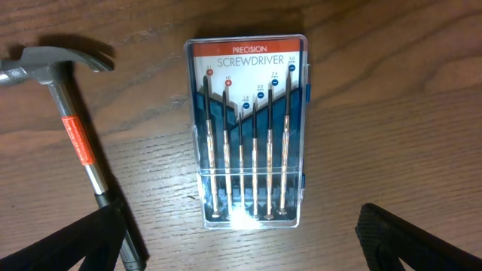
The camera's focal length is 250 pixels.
From the jaws, how far left or right is the screwdriver-set case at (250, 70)? Give it in centimetres.
0.7 cm to the right
How far is the hammer laterally from where the fingertips are?
[A] 11.8 cm to the left [B] 11.8 cm to the right
A
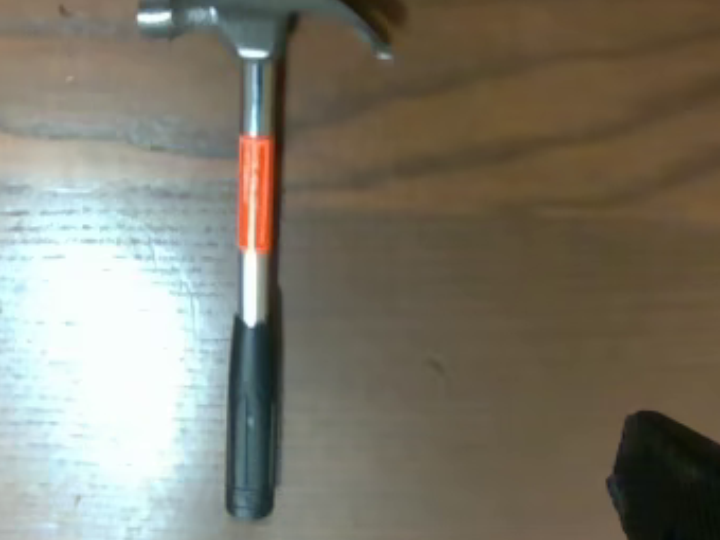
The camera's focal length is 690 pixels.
From the jaws, how far left or right is the hammer? Give it in centimetres.
0.9 cm to the left
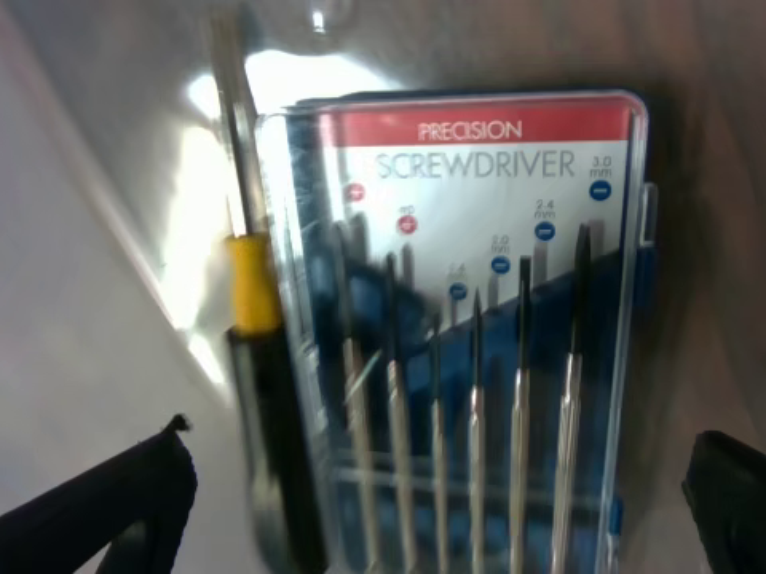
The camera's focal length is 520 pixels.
From the jaws, how far left or right is the screwdriver-set case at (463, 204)? Give it in centimetres.
0.6 cm to the right
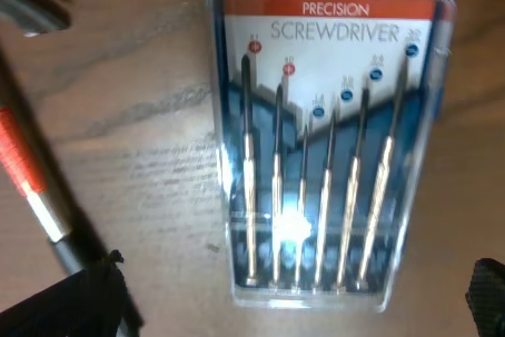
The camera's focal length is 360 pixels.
From the jaws, how far left or right is the screwdriver-set case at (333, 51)? Give it in centimetres.
1.3 cm to the right
